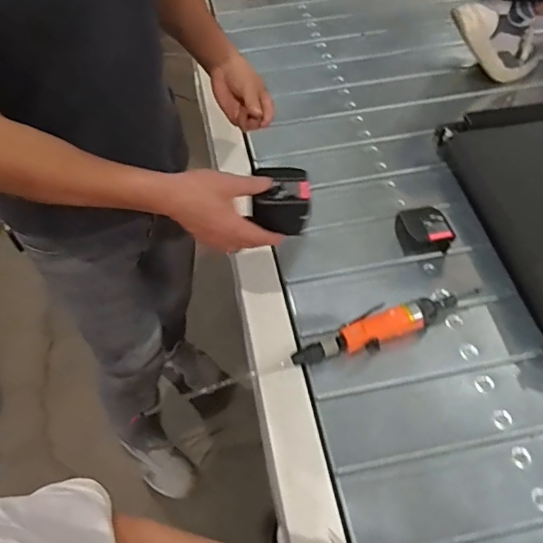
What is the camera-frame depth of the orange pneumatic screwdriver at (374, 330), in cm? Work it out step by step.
Opposite edges: (298, 364), (452, 295)
True size parallel to the image plane ≈ 23.6 cm
Size in pixels = √((452 - 298)² + (364 - 295)²) = 169 px
Focal length ≈ 520 px
Distance = focal length × true size / size in pixels = 520 × 23.6 / 169 = 72.6 cm
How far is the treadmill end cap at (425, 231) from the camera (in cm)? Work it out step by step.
Opposite edges: (395, 233), (454, 233)
True size parallel to the image plane ≈ 9.4 cm
Size in pixels = 454 - 395 = 59 px
Distance = focal length × true size / size in pixels = 520 × 9.4 / 59 = 82.8 cm
